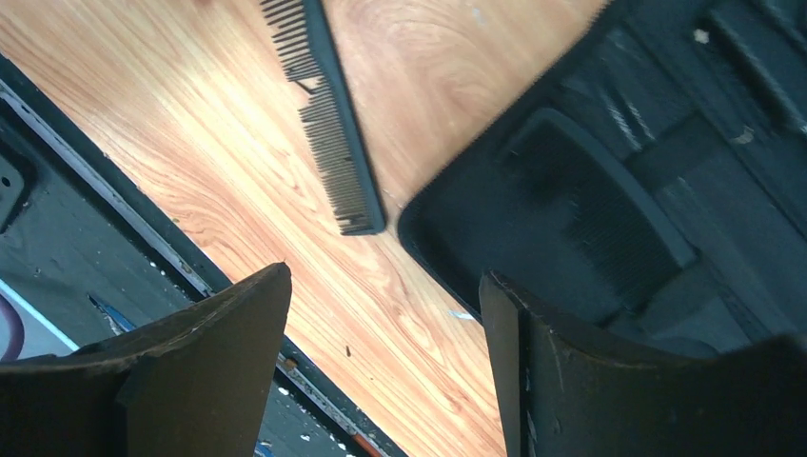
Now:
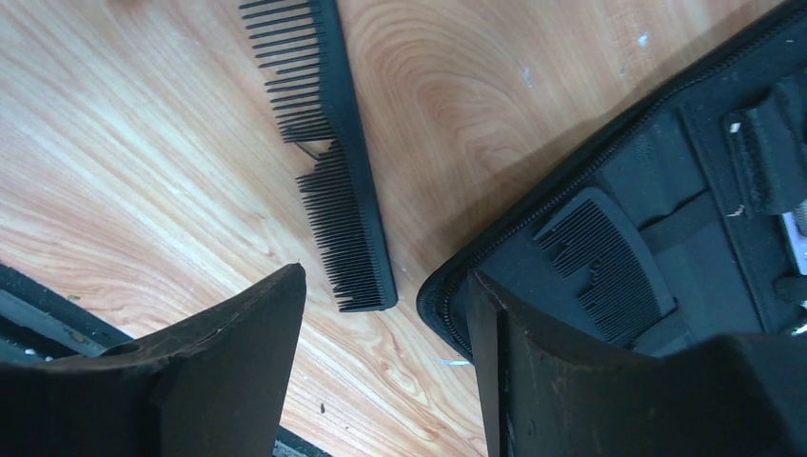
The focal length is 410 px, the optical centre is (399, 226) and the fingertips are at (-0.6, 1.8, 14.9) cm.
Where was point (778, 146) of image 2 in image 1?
[764, 49]
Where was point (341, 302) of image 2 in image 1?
[342, 226]
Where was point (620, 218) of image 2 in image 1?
[592, 143]
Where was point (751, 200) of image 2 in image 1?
[759, 120]
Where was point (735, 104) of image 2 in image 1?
[690, 10]
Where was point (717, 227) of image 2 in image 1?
[727, 157]
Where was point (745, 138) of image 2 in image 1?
[722, 49]
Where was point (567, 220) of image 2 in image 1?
[528, 142]
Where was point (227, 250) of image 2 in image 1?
[266, 183]
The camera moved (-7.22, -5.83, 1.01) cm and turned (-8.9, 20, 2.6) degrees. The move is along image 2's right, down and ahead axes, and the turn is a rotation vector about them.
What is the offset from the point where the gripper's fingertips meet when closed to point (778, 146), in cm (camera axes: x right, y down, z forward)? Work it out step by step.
Same point in image 1: (764, 49)
Lens distortion: small
Corrected for the turn = (764, 49) rotated by (8.9, -20, -2.6) degrees = (570, 2)
Shift in x = 570 - 778 = -208 px
Pixels from centre = 570 - 399 = 171 px
Depth = (focal length · move right - pixels from centre · move ahead) / shift = (410 · (-7.22) - 171 · 1.01) / (-208) = (-2960.2 - 172.71) / (-208) = -3132.91 / (-208) = 15.1 cm
Right of the camera ≈ 14.2 cm
Down from the camera ≈ -3.0 cm
From the fingertips = (right, down, depth) - fingertips = (14.2, -3.0, 15.1) - (-0.6, 1.8, 14.9) = (14.8, -4.8, 0.2) cm
Between the fingers? no
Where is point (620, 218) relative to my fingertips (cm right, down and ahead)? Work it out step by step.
Same point in image 1: (592, 143)
Lens distortion: small
Corrected for the turn = (592, 143) rotated by (8.9, -20, -2.6) degrees = (436, 79)
Shift in x = 436 - 620 = -184 px
Pixels from centre = 436 - 399 = 37 px
Depth = (focal length · move right - pixels from centre · move ahead) / shift = (410 · (-7.22) - 37 · 1.01) / (-184) = (-2960.2 - 37.37) / (-184) = -2997.57 / (-184) = 16.3 cm
Right of the camera = (x - centre x) · depth / focal length = (620 - 399) · 16.3 / 410 = 8.8 cm
Down from the camera = (y - centre y) · depth / focal length = (218 - 226) · 16.3 / 410 = -0.3 cm
From the fingertips = (right, down, depth) - fingertips = (8.8, -0.3, 16.3) - (-0.6, 1.8, 14.9) = (9.4, -2.1, 1.4) cm
Between the fingers? no
